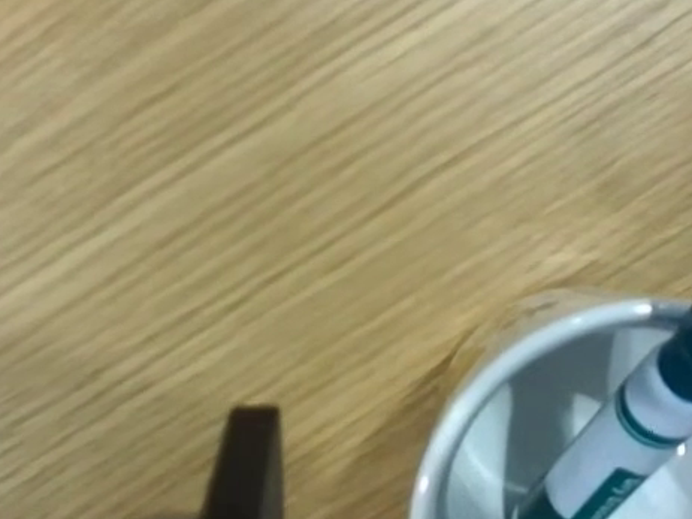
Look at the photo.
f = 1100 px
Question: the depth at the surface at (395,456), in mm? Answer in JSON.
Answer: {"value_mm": 297}

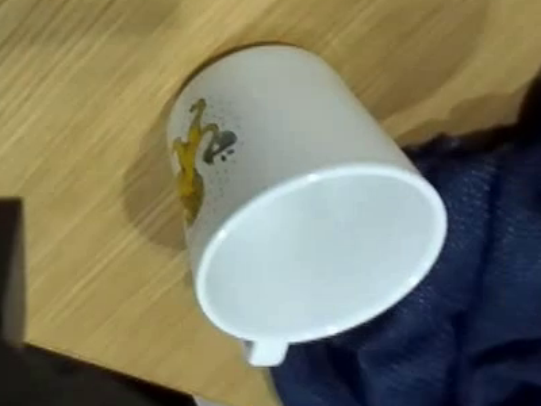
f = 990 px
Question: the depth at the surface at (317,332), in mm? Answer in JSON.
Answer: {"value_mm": 395}

